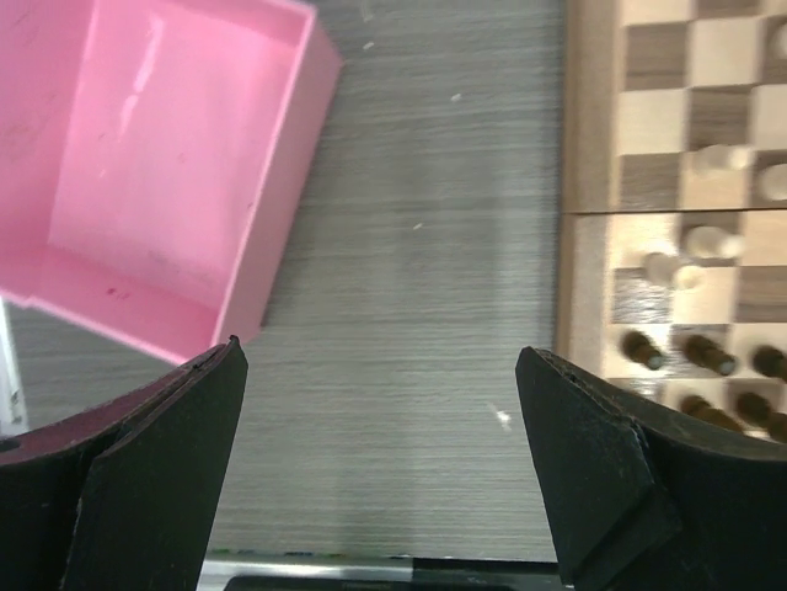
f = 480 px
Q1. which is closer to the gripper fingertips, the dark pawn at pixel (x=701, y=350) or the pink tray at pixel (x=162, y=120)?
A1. The dark pawn.

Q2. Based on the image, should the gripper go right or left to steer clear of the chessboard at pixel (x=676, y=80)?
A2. Left.

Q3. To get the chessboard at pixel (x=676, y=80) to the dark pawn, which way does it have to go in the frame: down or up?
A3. Down.

